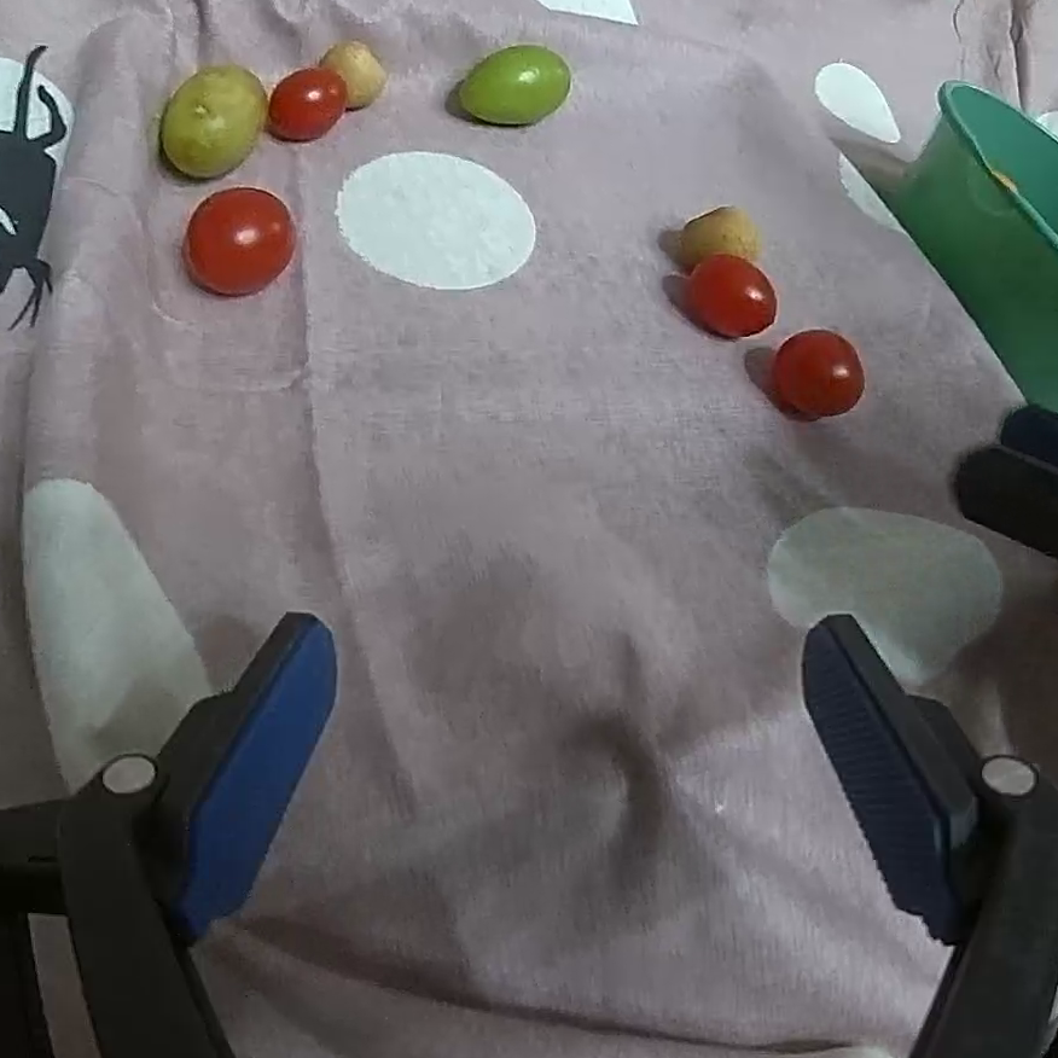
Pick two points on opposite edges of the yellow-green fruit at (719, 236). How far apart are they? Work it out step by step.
True size ≈ 2.9 cm
Endpoints: (678, 241), (760, 232)
Size in pixels = √((760 − 678)² + (241 − 232)²) = 82 px
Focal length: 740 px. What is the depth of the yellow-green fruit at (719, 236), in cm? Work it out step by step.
Distance = focal length × true size / size in pixels = 740 × 2.9 / 82 = 26.2 cm
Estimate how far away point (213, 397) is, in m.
0.17
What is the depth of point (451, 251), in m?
0.23
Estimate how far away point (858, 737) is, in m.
0.09
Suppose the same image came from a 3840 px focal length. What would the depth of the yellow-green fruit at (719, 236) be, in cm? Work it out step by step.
Distance = focal length × true size / size in pixels = 3840 × 2.9 / 82 = 135.8 cm
